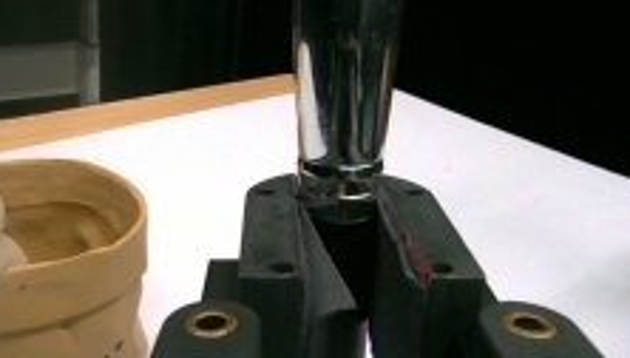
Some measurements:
- the makeup brush seen at (350, 41) depth: 0.077 meters
- closer: point (273, 166) or point (63, 186): Point (63, 186)
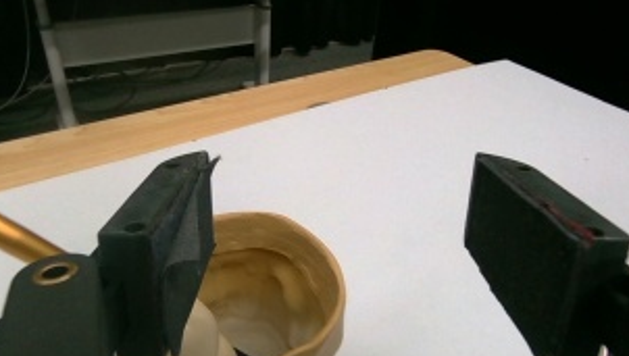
- point (109, 263) depth: 0.069 meters
- closer: the pot seen at (298, 294) or point (332, 44): The pot seen at (298, 294)
